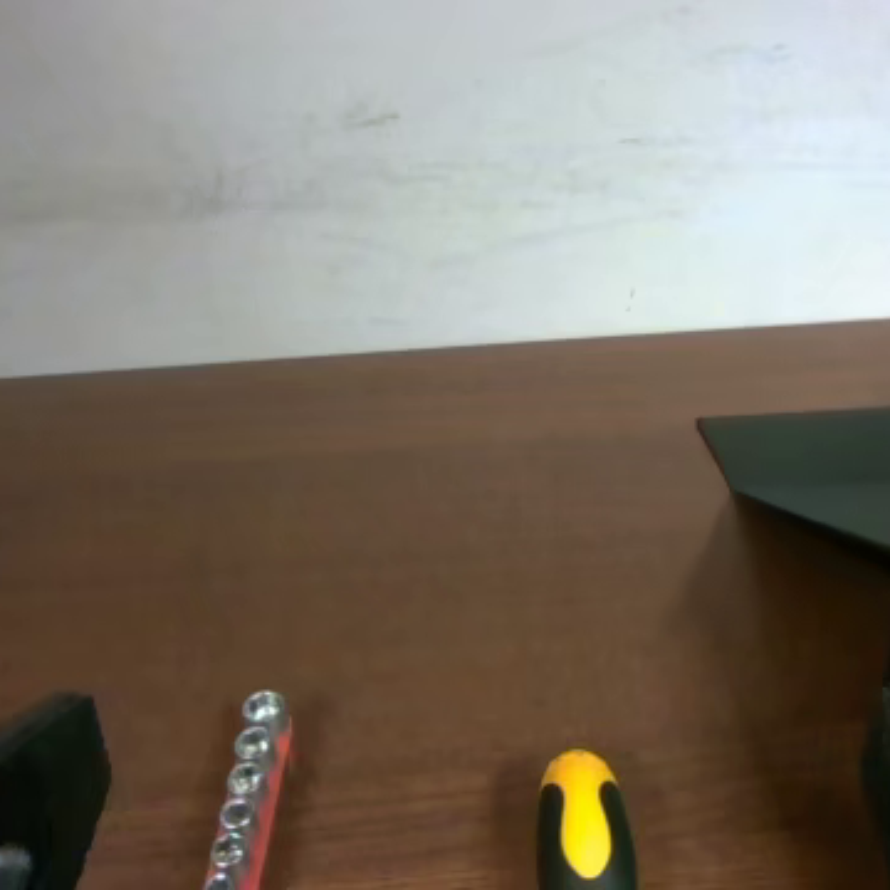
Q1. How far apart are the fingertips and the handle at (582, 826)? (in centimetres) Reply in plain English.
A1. Straight-line range from the fingertips to the handle at (582, 826): 16.1 centimetres.

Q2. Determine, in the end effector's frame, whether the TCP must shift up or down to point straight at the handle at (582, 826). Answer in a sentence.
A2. In the tool frame, the vertical direction toward the handle at (582, 826) is down.

